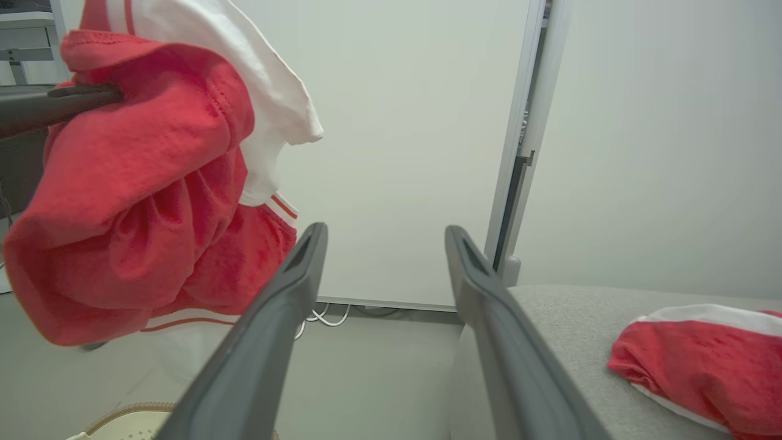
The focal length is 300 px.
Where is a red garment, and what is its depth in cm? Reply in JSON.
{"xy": [696, 353], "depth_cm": 21.9}
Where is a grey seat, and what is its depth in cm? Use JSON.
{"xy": [579, 315], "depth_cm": 37.1}
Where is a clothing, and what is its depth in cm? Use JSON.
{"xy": [208, 23], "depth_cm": 14.0}
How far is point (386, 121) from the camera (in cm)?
63.4
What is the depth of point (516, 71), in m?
0.581
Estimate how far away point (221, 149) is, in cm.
13.6
